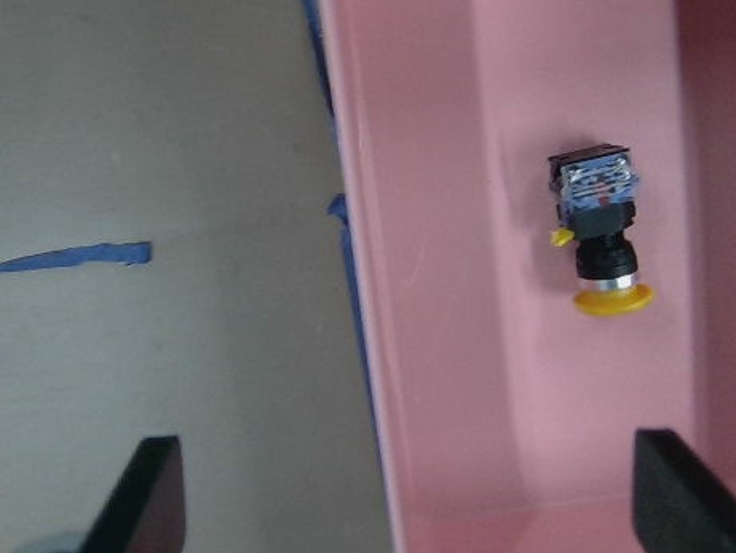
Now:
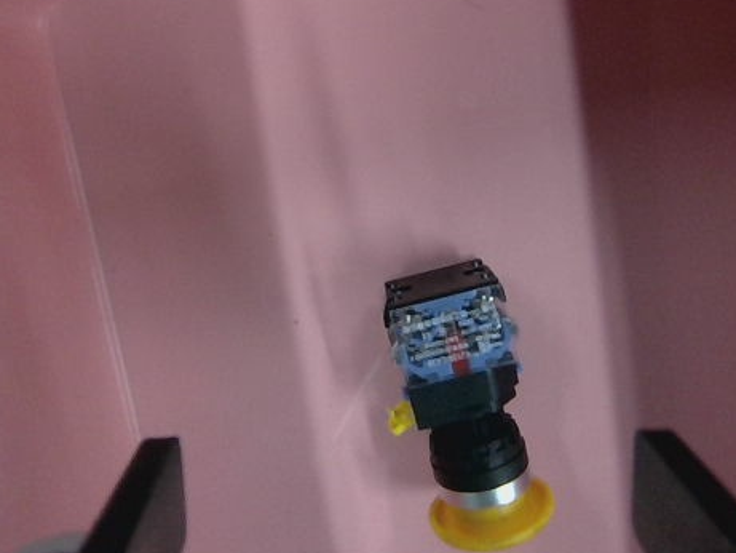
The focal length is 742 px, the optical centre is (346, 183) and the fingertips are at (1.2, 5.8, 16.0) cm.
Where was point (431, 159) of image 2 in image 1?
[582, 79]
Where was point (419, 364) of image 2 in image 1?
[578, 199]
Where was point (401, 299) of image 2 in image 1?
[567, 160]
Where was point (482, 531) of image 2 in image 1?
[609, 303]
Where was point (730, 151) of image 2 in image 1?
out of view
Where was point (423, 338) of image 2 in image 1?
[582, 183]
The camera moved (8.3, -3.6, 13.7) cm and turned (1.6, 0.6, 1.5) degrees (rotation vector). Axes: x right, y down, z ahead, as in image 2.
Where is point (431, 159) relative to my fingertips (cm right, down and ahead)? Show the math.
Match in image 1: (582, 79)
Lens distortion: small
Without the rotation = (582, 79) rotated by (-1.6, -0.6, -1.5) degrees = (570, 94)
Shift in x = 570 - 431 = 139 px
Pixels from centre = 570 - 346 = 224 px
Depth = (focal length · move right - pixels from centre · move ahead) / shift = (742 · 8.3 - 224 · 13.7) / 139 = (6158.6 - 3068.8) / 139 = 3089.8 / 139 = 22.2 cm
Right of the camera = (x - centre x) · depth / focal length = (431 - 346) · 22.2 / 742 = 2.5 cm
Down from the camera = (y - centre y) · depth / focal length = (159 - 183) · 22.2 / 742 = -0.7 cm
Offset = (right, down, depth) - fingertips = (2.5, -0.7, 22.2) - (1.2, 5.8, 16.0) = (1.3, -6.5, 6.2) cm
Between the fingers? no
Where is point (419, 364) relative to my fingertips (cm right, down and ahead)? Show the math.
Match in image 1: (578, 199)
Lens distortion: small
Without the rotation = (578, 199) rotated by (-1.6, -0.6, -1.5) degrees = (570, 214)
Shift in x = 570 - 419 = 151 px
Pixels from centre = 570 - 346 = 224 px
Depth = (focal length · move right - pixels from centre · move ahead) / shift = (742 · 8.3 - 224 · 13.7) / 151 = (6158.6 - 3068.8) / 151 = 3089.8 / 151 = 20.5 cm
Right of the camera = (x - centre x) · depth / focal length = (419 - 346) · 20.5 / 742 = 2.0 cm
Down from the camera = (y - centre y) · depth / focal length = (364 - 183) · 20.5 / 742 = 5.0 cm
Offset = (right, down, depth) - fingertips = (2.0, 5.0, 20.5) - (1.2, 5.8, 16.0) = (0.8, -0.8, 4.5) cm
Between the fingers? no
